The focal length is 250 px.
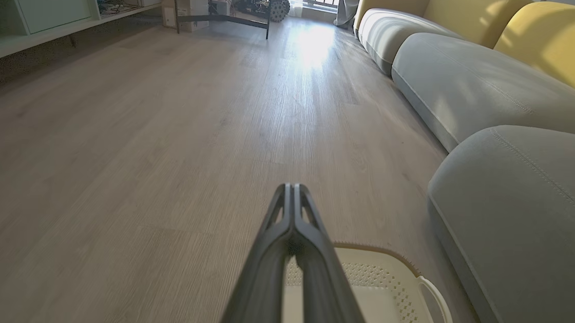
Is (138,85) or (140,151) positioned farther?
(138,85)

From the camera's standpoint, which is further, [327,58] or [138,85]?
[327,58]

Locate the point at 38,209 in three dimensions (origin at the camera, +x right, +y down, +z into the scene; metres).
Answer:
(-0.590, 0.115, 0.596)

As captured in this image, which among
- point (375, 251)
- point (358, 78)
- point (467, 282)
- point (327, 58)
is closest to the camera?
point (375, 251)

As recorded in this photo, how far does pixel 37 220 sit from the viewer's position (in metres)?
0.576

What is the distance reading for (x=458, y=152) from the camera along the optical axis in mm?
580

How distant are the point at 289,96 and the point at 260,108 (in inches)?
8.81

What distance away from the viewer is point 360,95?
1.427 m

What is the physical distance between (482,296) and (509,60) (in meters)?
1.107

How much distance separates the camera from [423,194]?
2.683 ft

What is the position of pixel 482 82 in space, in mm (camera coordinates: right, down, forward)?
(691, -282, 845)

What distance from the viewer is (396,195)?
795 millimetres

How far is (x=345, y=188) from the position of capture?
2.601ft

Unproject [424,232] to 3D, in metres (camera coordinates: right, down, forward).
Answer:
(0.384, 0.200, 0.686)

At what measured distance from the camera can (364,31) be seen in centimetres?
223.4

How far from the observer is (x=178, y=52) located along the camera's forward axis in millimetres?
1580

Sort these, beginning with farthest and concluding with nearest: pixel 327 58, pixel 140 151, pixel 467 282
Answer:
1. pixel 327 58
2. pixel 140 151
3. pixel 467 282

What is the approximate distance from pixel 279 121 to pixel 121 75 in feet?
2.669

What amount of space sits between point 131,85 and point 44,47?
739mm

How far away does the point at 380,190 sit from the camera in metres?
0.807

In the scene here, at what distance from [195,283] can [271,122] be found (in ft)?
2.270

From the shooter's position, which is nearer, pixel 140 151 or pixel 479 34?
pixel 140 151

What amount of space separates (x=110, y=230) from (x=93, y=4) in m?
1.326
